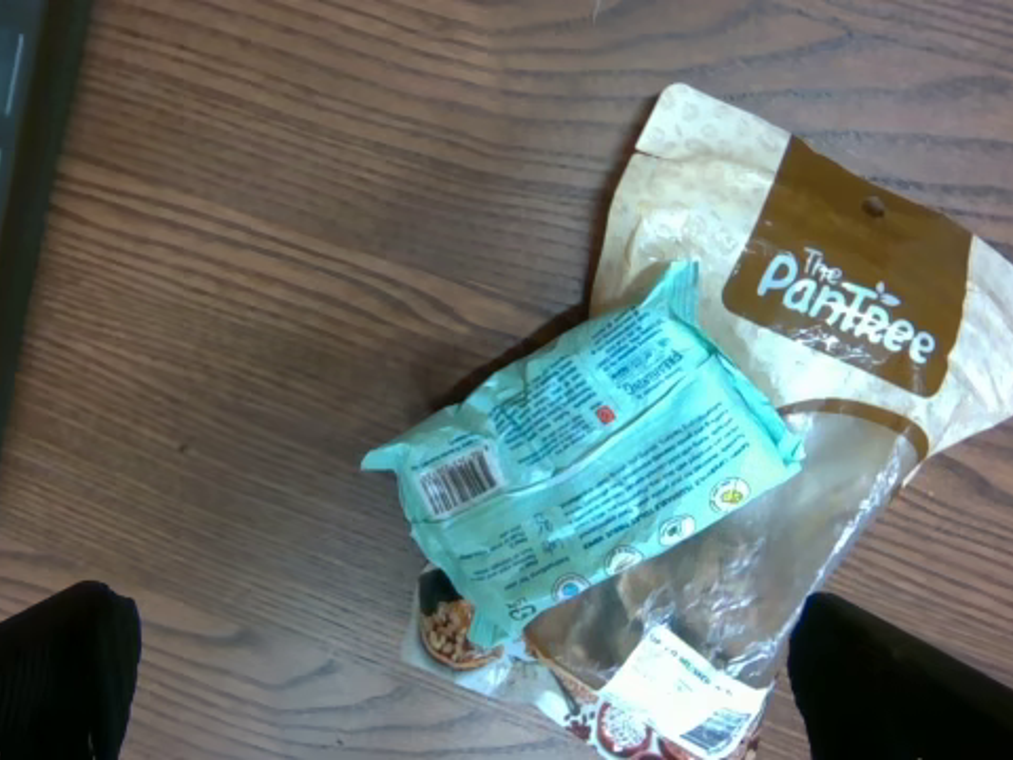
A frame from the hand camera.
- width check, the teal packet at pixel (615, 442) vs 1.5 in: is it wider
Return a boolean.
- true
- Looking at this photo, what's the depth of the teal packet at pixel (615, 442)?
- 21.5 cm
